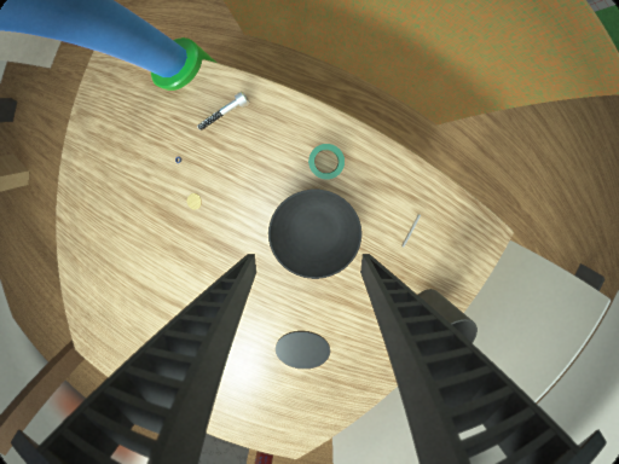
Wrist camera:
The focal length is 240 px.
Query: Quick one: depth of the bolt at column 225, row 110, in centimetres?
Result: 28.1 centimetres.
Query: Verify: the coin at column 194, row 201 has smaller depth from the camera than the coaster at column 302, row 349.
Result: Yes.
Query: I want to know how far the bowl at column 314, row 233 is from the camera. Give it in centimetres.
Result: 34.0 centimetres.
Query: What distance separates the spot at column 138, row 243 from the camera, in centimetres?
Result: 35.9 centimetres.
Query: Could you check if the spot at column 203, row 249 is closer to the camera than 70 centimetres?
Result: Yes.
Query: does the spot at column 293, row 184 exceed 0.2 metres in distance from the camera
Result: Yes.
